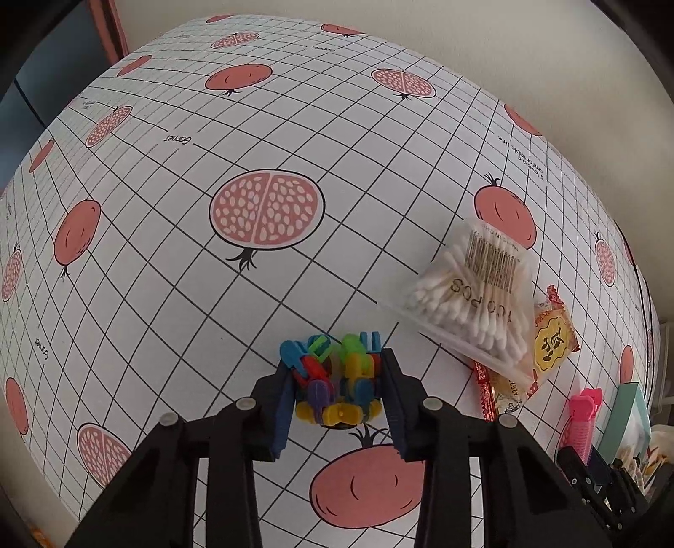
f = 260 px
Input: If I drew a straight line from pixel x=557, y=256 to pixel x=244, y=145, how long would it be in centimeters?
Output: 27.6 cm or so.
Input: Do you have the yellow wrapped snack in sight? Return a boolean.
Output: True
